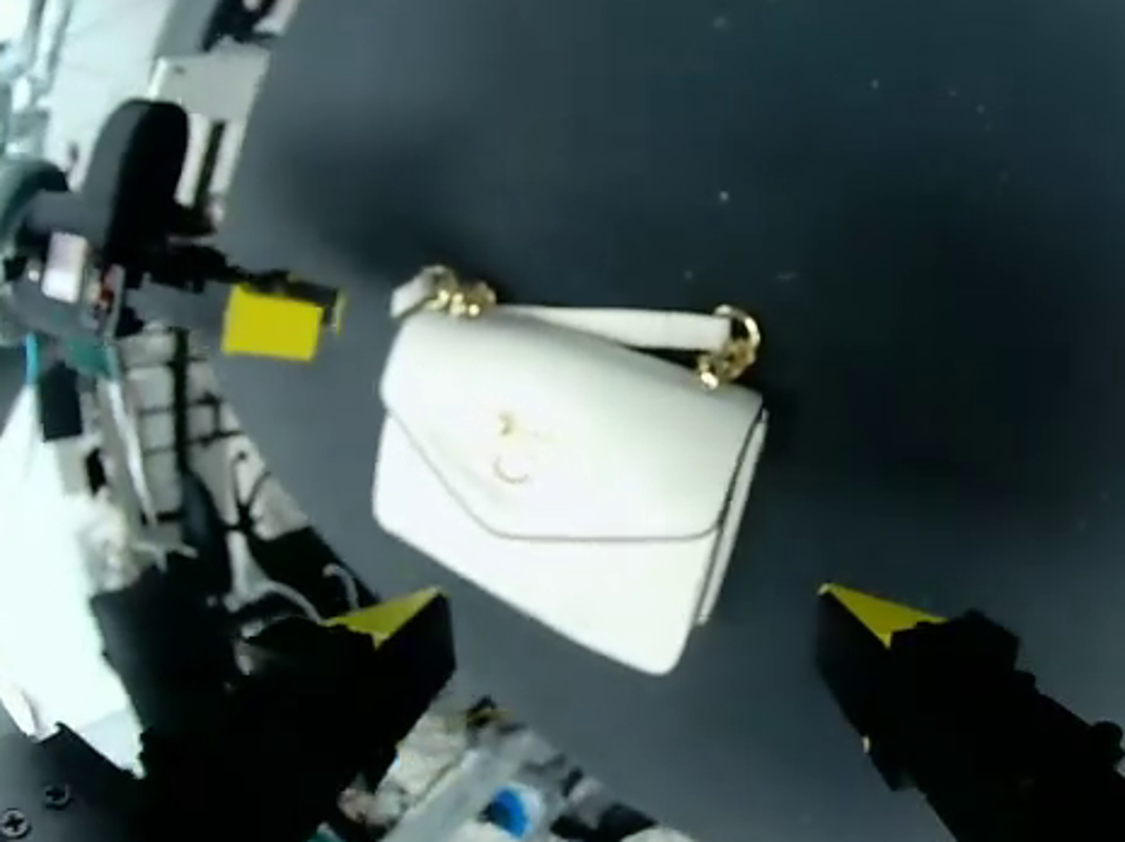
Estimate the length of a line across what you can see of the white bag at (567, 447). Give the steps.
Physical size ≈ 16.1 cm
Edge pixels: (544, 623), (586, 311)
Size in the image = sqrt((586 - 544)^2 + (623 - 311)^2) = 315 px
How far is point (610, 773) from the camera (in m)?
0.31
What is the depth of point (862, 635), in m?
0.09
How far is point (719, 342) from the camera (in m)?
0.24
